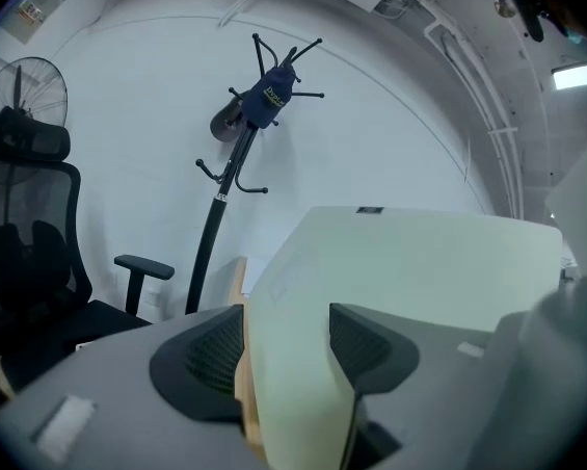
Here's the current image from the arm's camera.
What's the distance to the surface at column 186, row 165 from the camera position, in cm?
Its depth is about 56.9 cm.
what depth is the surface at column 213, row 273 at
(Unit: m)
Its depth is about 0.673 m.
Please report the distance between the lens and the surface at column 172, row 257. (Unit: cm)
Close to 61.0 cm.
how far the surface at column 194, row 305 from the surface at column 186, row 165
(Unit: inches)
About 22.9 in, straight-line.
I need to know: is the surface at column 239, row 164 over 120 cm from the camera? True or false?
false
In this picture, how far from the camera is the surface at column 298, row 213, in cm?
74.2 cm from the camera.
